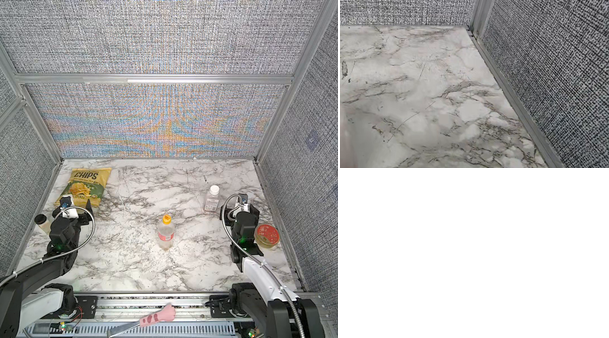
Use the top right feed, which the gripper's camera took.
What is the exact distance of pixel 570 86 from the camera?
345 millimetres

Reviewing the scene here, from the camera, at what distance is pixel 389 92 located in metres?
0.316

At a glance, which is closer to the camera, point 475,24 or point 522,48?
point 522,48

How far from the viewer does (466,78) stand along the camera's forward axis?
1.300 ft

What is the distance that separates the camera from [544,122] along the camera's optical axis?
383mm

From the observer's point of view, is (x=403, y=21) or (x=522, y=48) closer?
(x=522, y=48)

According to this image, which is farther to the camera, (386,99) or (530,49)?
(530,49)

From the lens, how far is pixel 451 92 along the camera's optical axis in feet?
1.178

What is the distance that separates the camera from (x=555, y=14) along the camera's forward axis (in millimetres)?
358

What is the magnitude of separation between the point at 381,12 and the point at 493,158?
1.254 ft

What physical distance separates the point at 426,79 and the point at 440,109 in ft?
0.225

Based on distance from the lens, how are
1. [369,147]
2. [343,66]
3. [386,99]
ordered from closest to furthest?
1. [369,147]
2. [386,99]
3. [343,66]

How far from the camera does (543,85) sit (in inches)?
15.27

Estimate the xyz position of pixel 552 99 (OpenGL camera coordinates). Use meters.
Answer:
(0.125, -0.023, -0.372)

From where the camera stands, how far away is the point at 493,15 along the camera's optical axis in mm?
506

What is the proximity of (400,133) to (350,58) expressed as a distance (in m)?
0.193

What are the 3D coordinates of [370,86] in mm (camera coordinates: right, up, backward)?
(-181, -5, -311)

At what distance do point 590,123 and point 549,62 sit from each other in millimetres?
106

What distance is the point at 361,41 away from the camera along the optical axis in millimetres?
387

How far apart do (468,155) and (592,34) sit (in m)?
0.230

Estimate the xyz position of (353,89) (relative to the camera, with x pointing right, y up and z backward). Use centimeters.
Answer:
(-20.5, -0.8, -29.9)

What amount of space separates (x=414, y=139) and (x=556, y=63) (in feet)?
0.843

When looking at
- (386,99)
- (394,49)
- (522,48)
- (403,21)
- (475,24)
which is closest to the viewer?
(386,99)
